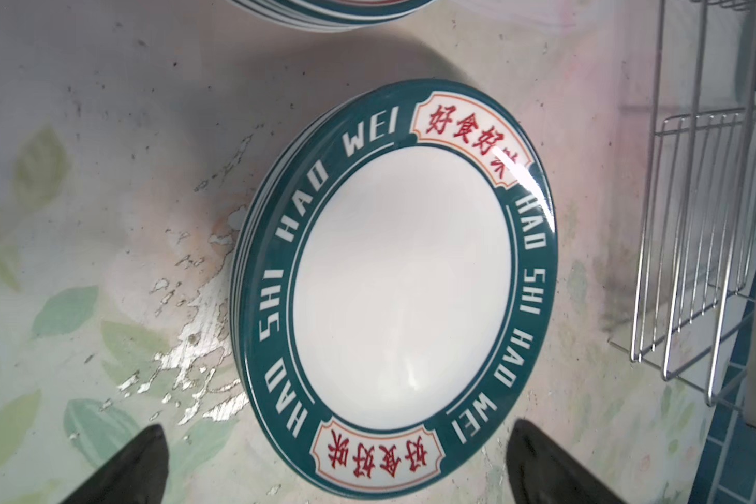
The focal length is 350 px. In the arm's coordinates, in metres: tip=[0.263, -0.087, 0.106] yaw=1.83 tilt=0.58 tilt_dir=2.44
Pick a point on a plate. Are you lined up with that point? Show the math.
Plate: pixel (398, 261)
Going straight down, the gripper lands at: (266, 349)
Gap right in the image ≈ 0.087 m
Gap up in the image ≈ 0.021 m
Image right, in the arm's axes = (cos(yaw), sin(yaw)) = (cos(1.83), sin(1.83)) = (-0.256, 0.967)
Image up, in the arm's axes = (-sin(yaw), cos(yaw)) = (-0.967, -0.256)
Move = gap right · image right + gap up · image up = 0.087 · (-0.256, 0.967) + 0.021 · (-0.967, -0.256) = (-0.043, 0.079) m
Target = tip + move = (0.263, -0.087) + (-0.043, 0.079) = (0.220, -0.008) m
Length of the move = √((-0.043)² + 0.079²) = 0.090 m
Lined up (within 0.02 m)? 0.090 ≥ 0.02, so no
